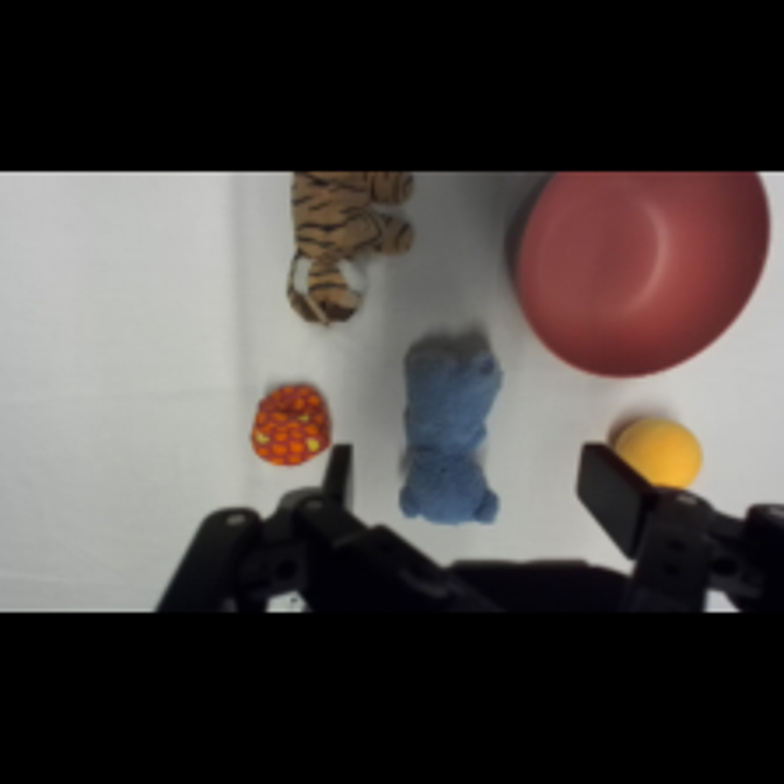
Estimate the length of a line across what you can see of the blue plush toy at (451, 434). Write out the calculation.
Actual size ≈ 14.5 cm
Edge pixels: (451, 348), (451, 523)
Size in the image = 523 − 348 = 175 px
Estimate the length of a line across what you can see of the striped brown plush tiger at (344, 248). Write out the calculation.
Actual size ≈ 8.4 cm
Edge pixels: (299, 248), (407, 248)
Size in the image = 407 − 299 = 108 px
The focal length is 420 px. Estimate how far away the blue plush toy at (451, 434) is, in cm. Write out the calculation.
Distance from the camera = focal length × actual size / size in the image = 420 × 14.5 / 175 = 34.8 cm
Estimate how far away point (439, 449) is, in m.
0.35
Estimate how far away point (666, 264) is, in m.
0.34
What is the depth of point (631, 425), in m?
0.39
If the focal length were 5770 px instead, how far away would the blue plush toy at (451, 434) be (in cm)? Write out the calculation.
Distance from the camera = focal length × actual size / size in the image = 5770 × 14.5 / 175 = 478.1 cm
